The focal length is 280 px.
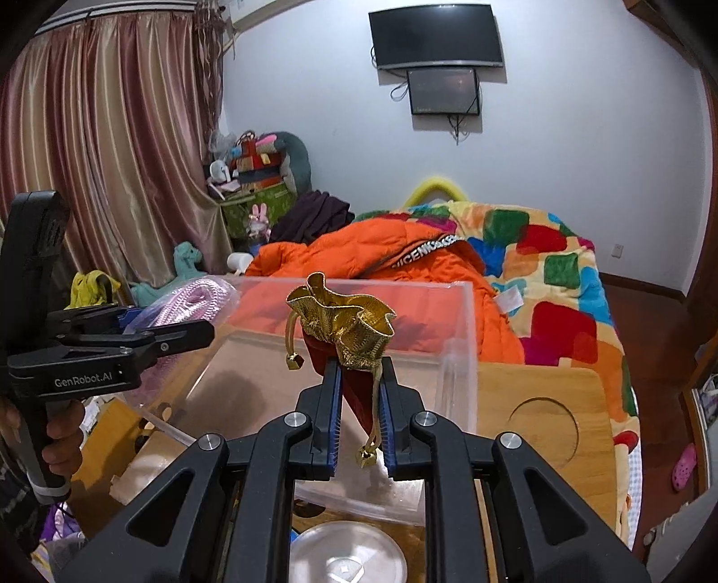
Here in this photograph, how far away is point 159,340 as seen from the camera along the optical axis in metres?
0.124

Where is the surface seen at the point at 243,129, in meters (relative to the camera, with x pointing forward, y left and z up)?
(1.782, 0.869, 1.338)

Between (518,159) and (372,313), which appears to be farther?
(518,159)

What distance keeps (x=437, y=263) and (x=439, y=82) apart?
1386mm

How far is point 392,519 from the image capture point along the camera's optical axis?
0.084 meters

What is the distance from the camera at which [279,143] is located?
1585 mm

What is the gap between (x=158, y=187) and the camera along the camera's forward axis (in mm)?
1418

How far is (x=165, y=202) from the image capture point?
1.497 metres

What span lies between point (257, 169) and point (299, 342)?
166.7cm

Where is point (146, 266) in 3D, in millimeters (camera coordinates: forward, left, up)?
(1454, 1374, 210)

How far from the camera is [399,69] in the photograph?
3.901 feet

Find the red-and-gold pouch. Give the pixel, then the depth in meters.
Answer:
(346,337), 0.105 meters

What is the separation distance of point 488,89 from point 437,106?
339mm

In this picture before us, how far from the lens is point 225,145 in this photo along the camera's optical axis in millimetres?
1720

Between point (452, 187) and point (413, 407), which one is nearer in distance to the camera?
point (413, 407)

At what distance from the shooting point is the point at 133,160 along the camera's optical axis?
45.45 inches

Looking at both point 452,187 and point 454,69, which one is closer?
point 454,69

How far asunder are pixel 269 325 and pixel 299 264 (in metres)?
0.125
